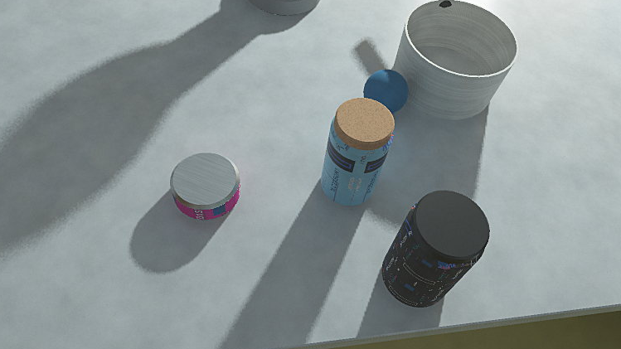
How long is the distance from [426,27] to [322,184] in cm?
34.2

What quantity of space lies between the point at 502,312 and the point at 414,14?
1.466 feet

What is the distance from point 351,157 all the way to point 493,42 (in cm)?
37.8

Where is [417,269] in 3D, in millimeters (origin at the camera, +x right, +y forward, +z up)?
(109, 479, -97)

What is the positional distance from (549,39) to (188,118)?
655 mm

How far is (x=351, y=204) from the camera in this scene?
0.616 m

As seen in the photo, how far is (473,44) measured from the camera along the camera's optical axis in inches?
30.70

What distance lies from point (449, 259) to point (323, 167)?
8.51 inches

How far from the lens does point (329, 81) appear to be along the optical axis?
0.747 meters

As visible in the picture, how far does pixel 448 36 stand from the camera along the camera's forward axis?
2.593 feet

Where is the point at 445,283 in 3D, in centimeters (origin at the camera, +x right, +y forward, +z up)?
(14.0, 48.8, -11.3)

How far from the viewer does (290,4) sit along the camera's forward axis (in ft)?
2.633

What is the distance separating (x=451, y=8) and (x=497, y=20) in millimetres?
74

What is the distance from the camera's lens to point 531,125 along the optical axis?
2.403 ft

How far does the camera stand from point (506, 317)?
560 mm

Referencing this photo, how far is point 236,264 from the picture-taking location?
0.569 metres

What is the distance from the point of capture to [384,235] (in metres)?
0.606

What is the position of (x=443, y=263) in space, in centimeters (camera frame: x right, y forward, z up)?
(12.8, 45.4, -8.6)
